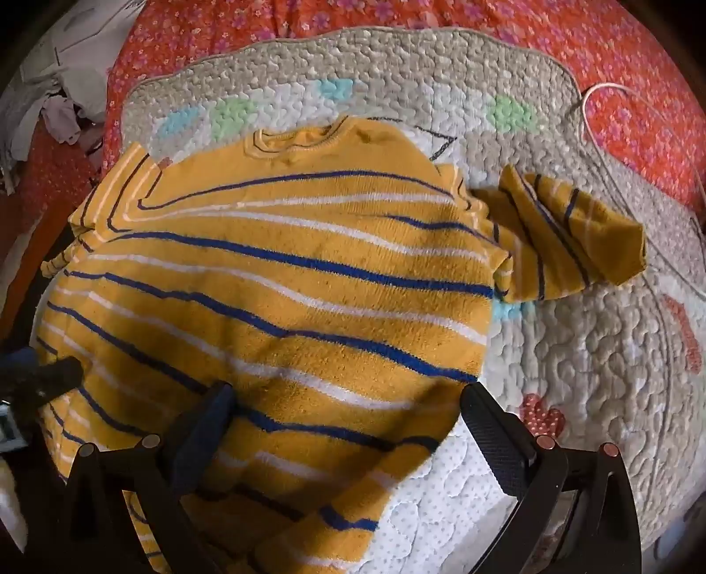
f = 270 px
From the look of it, the spot at <234, 205> is 0.18 m from the camera.
The distance from the camera to the spot at <182, 231> comes out to 0.15 m.
From where the picture was taken, the spot at <288, 186> is about 0.17 m away.
